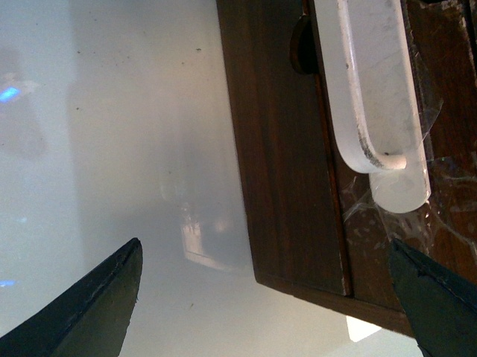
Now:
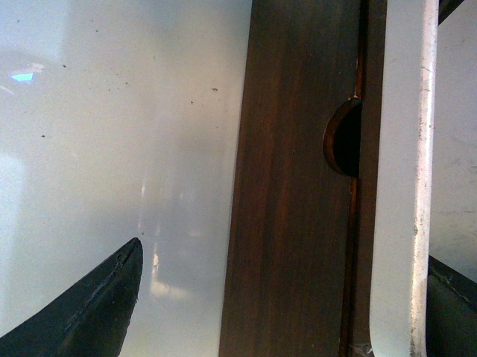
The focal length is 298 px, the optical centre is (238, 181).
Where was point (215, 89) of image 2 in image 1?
[199, 49]
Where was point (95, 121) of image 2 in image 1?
[112, 92]
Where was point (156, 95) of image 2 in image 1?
[153, 63]
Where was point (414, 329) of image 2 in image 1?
[358, 124]
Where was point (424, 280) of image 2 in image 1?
[359, 95]
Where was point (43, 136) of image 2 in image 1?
[77, 110]
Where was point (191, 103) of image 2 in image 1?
[182, 64]
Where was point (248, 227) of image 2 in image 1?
[252, 151]
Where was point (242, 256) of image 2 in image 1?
[253, 176]
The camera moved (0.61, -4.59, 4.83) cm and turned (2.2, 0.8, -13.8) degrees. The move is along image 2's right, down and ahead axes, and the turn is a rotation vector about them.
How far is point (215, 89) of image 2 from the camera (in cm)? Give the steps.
In image 1: (199, 49)
Lens distortion: small
With the camera's turn undone = (199, 49) rotated by (-2.2, -0.8, 13.8) degrees = (226, 56)
Disparity in y = 56 - 89 = -33 px
Pixels from centre = 56 - 181 = -125 px
Depth = (focal length · move down - pixels from centre · move ahead) / disparity = (298 · (-4.59) - (-125) · 4.83) / (-33) = (-1367.82 - (-603.75)) / (-33) = -764.07 / (-33) = 23.2 cm
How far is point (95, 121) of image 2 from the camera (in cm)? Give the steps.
In image 1: (112, 92)
Lens distortion: small
With the camera's turn undone = (112, 92) rotated by (-2.2, -0.8, 13.8) degrees = (132, 76)
Disparity in y = 76 - 121 = -45 px
Pixels from centre = 76 - 181 = -105 px
Depth = (focal length · move down - pixels from centre · move ahead) / disparity = (298 · (-4.59) - (-105) · 4.83) / (-45) = (-1367.82 - (-507.15)) / (-45) = -860.67 / (-45) = 19.1 cm
